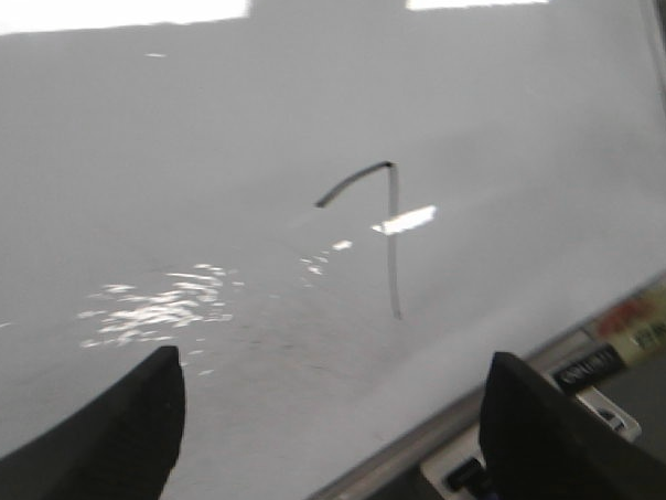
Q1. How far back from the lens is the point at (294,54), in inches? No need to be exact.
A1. Maybe 12 in.

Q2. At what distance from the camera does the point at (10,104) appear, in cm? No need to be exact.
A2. Depth: 23 cm.

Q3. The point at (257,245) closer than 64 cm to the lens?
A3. yes

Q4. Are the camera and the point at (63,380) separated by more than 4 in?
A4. yes

